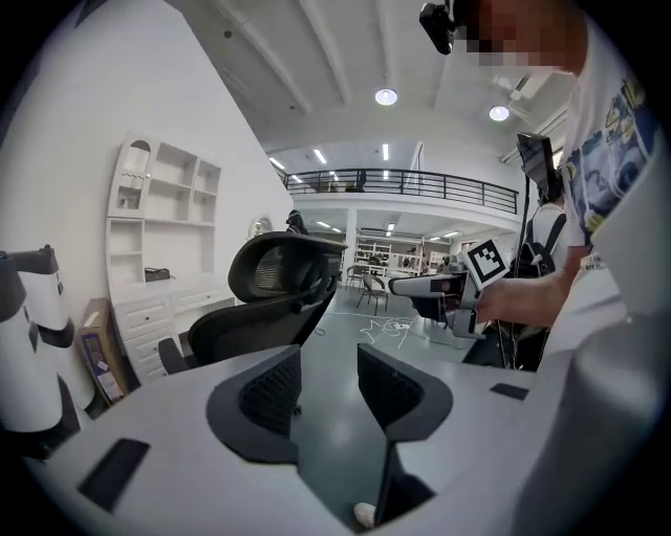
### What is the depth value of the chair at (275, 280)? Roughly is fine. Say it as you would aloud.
thirty-three centimetres

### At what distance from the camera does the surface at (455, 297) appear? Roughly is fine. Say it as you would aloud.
twenty-two centimetres

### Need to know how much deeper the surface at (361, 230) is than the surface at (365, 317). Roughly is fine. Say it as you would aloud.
four hundred five centimetres

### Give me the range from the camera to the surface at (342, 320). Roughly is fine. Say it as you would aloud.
two hundred forty centimetres

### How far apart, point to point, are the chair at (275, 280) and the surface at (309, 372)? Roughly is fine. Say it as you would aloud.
one hundred twenty-nine centimetres

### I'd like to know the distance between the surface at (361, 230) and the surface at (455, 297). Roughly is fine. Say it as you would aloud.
six hundred seventy centimetres

